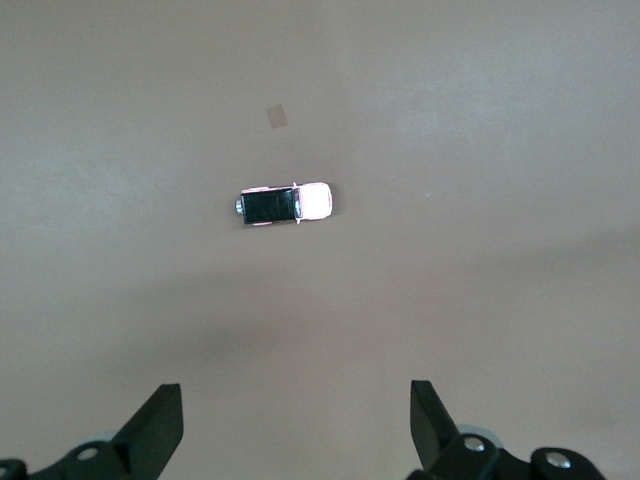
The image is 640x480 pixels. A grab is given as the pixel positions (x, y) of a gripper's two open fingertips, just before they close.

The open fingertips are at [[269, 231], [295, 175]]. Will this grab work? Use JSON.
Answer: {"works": true}

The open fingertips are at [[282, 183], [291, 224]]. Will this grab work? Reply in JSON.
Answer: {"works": true}

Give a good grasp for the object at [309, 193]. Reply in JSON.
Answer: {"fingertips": [[282, 180], [287, 226]]}

